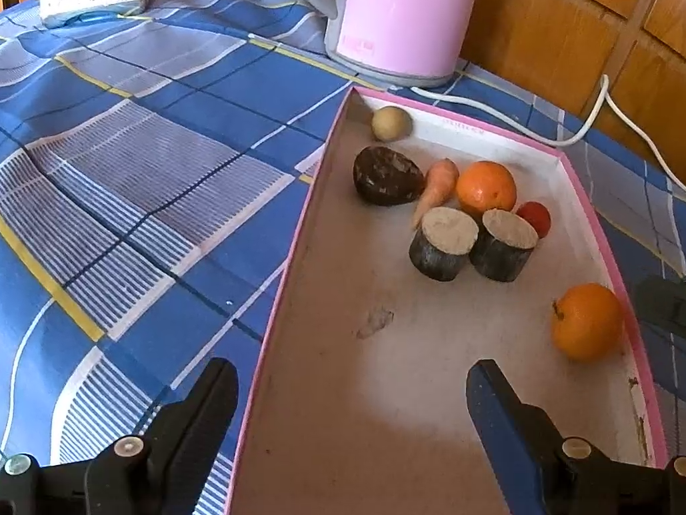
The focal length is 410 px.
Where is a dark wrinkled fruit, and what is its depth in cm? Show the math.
Location: (385, 177)
Endpoints: (353, 176), (423, 176)
Size in the image = 423 − 353 = 70 px
Physical size ≈ 4.3 cm
Distance from the camera = focal length × physical size ÷ size in the image = 410 × 4.3 ÷ 70 = 25.2 cm
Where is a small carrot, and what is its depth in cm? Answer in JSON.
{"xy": [441, 179], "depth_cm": 24.8}
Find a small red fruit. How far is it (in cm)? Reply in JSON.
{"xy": [533, 213], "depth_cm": 24.2}
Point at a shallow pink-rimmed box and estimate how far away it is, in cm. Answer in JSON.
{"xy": [363, 474], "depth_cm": 14.0}
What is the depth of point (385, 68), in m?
0.362
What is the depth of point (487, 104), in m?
0.401
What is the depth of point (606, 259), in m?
0.222
